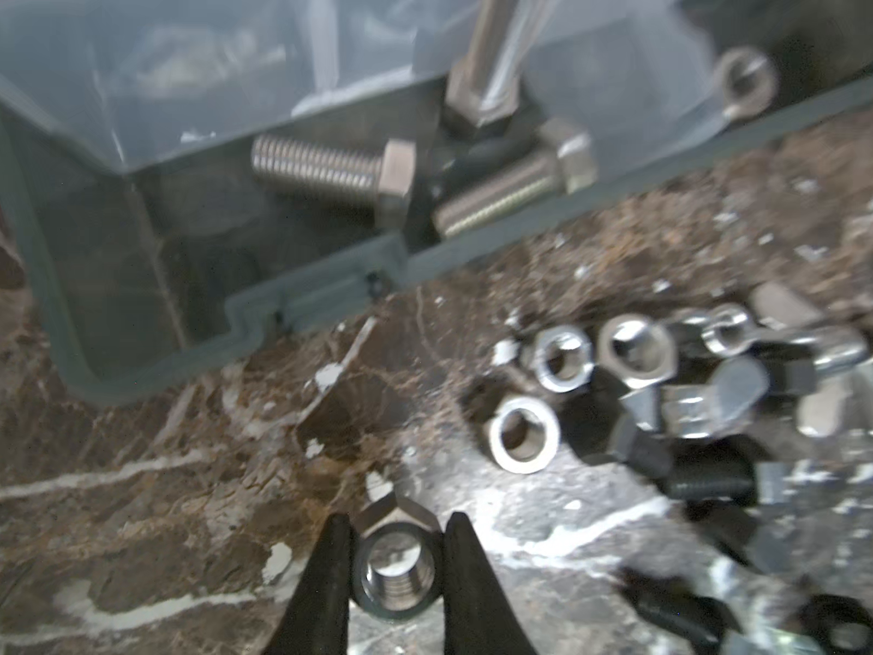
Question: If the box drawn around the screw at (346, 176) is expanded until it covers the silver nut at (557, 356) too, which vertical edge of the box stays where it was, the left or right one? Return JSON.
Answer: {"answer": "left"}

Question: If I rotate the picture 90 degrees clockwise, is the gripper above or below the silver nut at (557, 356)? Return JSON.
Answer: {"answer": "above"}

